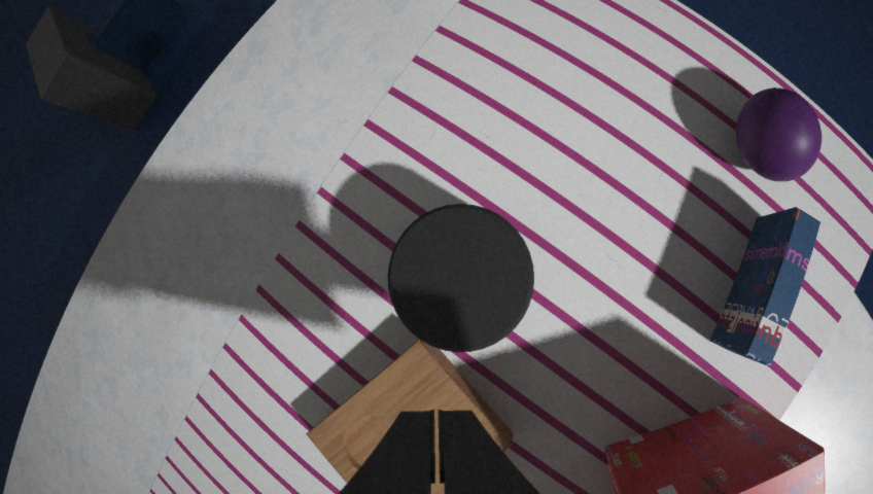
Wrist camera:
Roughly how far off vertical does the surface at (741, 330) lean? 0 deg
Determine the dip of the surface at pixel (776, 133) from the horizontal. 38 deg
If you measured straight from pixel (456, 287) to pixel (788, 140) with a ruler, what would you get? 13cm
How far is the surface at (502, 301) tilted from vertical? 90 deg
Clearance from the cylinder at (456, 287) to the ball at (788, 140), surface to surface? 9cm
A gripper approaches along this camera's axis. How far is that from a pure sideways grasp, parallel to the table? 77 deg
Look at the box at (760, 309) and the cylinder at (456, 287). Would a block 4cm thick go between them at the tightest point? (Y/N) Y
